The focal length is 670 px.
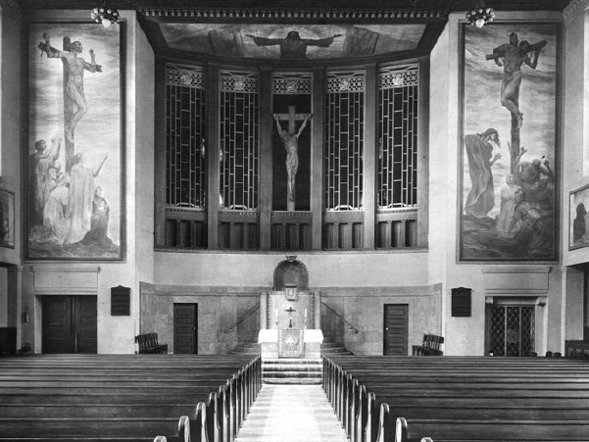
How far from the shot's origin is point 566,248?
17884 mm

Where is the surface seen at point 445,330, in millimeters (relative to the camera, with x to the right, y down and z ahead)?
(4065, 2957, 18163)

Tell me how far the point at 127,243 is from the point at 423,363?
9.35m

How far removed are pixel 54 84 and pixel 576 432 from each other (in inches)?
668

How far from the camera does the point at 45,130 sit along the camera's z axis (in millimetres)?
18354

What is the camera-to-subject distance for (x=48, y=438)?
437 cm

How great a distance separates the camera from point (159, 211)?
20801 millimetres

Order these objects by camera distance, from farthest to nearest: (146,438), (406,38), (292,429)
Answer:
1. (406,38)
2. (292,429)
3. (146,438)

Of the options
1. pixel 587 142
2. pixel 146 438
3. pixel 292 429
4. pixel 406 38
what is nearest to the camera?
pixel 146 438

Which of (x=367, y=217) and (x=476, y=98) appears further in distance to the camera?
(x=367, y=217)

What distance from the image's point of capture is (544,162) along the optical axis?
18.4 m

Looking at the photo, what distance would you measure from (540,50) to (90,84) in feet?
40.7

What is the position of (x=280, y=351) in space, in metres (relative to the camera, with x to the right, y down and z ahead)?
(-0.33, 3.16, 16.35)

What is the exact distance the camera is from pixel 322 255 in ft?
71.4

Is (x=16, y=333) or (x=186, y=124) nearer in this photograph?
(x=16, y=333)

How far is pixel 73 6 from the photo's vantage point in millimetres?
18408

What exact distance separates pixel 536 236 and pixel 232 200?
9515 millimetres

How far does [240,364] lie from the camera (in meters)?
12.0

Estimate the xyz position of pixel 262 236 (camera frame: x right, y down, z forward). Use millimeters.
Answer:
(-1062, 515, 22140)

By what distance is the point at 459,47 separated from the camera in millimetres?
18632

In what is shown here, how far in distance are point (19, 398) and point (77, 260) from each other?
11.9 metres

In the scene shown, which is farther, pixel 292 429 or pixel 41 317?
pixel 41 317

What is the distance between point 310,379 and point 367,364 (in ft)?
14.2
